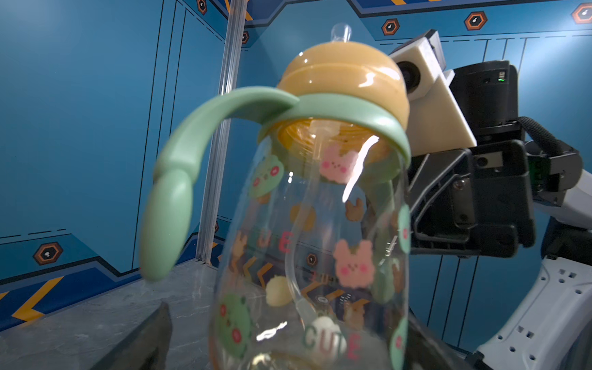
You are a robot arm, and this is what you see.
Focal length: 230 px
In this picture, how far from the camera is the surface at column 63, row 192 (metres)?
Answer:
0.452 metres.
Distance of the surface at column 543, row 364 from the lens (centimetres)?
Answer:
30.5 centimetres.
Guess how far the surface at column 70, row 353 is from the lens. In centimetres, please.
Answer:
36.4 centimetres.
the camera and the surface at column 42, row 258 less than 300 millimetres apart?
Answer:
No.
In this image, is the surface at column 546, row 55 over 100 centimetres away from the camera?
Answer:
No.
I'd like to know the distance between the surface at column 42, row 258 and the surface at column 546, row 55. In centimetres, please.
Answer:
117.1 centimetres.
